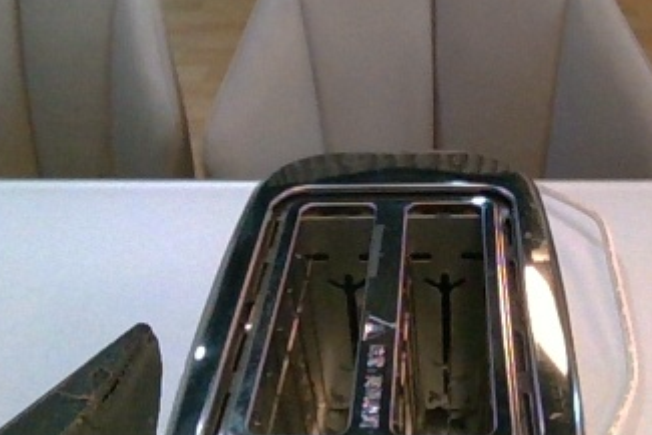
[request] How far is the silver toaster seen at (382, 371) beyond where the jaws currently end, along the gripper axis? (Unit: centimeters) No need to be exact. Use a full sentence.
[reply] Looking down the gripper's axis, the fingertips are behind the silver toaster seen at (382, 371) by 15 cm.
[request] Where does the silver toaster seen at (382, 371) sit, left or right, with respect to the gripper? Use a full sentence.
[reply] For alignment with the silver toaster seen at (382, 371), the direction of travel is left.
